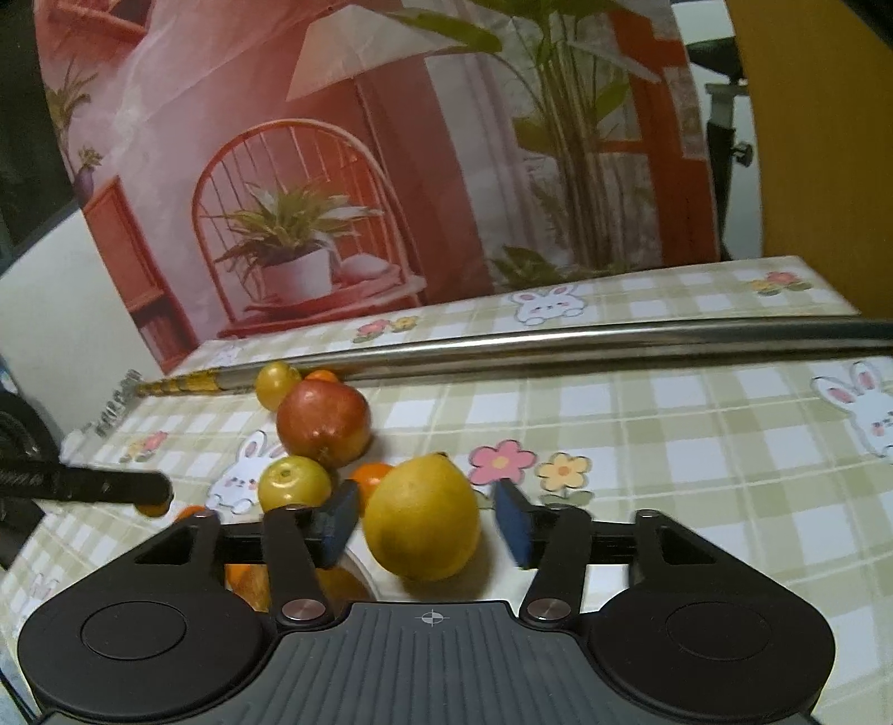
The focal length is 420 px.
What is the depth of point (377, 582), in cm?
20.4
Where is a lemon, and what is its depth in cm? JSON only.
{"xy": [423, 516], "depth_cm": 17.4}
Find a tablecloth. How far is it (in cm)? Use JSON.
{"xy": [670, 446], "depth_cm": 21.2}
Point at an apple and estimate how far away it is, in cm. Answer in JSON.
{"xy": [324, 423], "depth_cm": 26.5}
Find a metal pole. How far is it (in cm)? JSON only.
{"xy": [558, 342], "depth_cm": 29.4}
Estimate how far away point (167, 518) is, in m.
0.30
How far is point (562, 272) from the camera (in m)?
0.62
